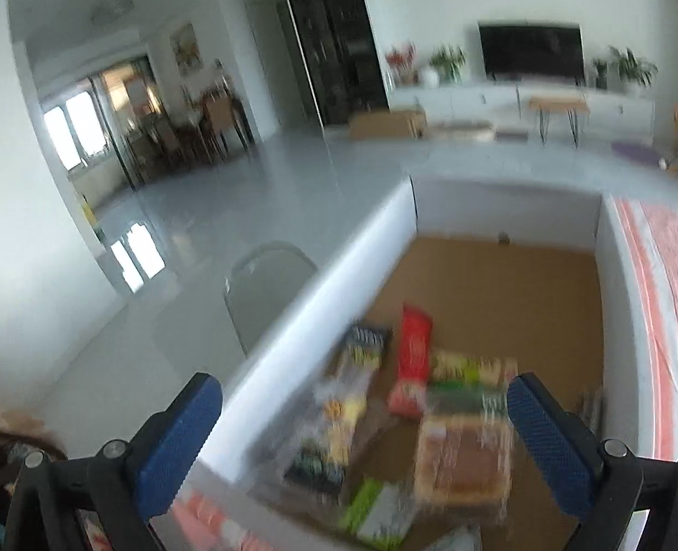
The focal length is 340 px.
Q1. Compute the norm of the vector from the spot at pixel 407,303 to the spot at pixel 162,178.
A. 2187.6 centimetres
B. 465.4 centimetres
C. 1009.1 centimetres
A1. B.

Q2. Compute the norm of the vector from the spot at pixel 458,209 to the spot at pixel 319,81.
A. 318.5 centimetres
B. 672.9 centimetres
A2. A.

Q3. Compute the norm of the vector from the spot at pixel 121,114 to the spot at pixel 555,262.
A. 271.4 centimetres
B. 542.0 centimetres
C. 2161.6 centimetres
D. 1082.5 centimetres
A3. B.

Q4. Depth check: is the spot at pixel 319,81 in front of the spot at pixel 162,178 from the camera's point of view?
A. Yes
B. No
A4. A.

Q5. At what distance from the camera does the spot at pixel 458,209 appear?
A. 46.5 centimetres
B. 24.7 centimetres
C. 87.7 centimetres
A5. A.

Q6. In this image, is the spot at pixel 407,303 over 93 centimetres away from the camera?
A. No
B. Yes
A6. A.

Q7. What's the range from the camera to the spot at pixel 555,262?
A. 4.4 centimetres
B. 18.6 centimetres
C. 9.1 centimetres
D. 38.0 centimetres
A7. D.

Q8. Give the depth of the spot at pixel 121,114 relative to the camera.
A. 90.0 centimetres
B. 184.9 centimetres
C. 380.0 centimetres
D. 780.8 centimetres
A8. C.

